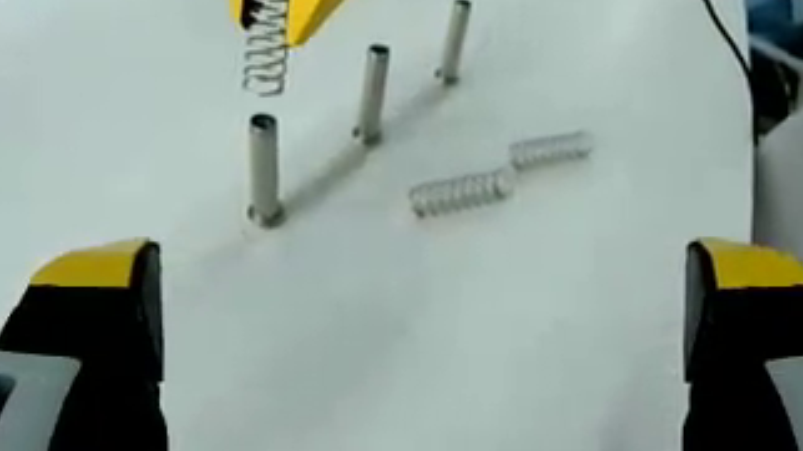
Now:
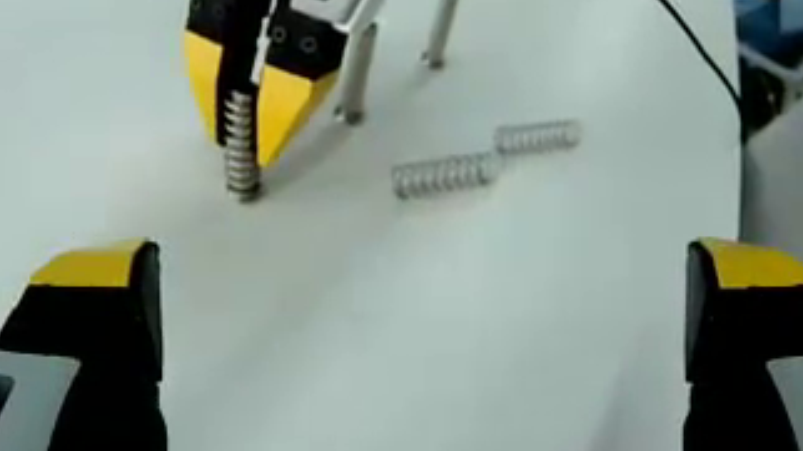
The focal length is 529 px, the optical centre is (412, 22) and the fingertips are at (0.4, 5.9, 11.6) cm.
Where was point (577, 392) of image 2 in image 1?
[584, 401]
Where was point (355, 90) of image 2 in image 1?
[372, 112]
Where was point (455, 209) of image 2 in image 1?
[470, 226]
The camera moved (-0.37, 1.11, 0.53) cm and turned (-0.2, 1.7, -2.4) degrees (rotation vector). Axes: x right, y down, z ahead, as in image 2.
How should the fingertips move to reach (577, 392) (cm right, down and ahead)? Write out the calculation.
In image 1: (584, 401)
Lens distortion: too large to triangulate
Depth ~ 16.0 cm
Right of the camera ~ 6.4 cm
Down from the camera ~ 14.3 cm
Offset = (right, down, depth) - fingertips = (6.4, 14.3, 16.0) - (0.4, 5.9, 11.6) = (6.0, 8.4, 4.4) cm
Would the fingertips close on that exact spot? no
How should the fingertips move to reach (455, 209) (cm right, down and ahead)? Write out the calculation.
In image 1: (470, 226)
Lens distortion: too large to triangulate
Depth ~ 24.0 cm
Right of the camera ~ 2.1 cm
Down from the camera ~ 8.9 cm
Offset = (right, down, depth) - fingertips = (2.1, 8.9, 24.0) - (0.4, 5.9, 11.6) = (1.7, 3.0, 12.4) cm
Would the fingertips close on that exact spot? no
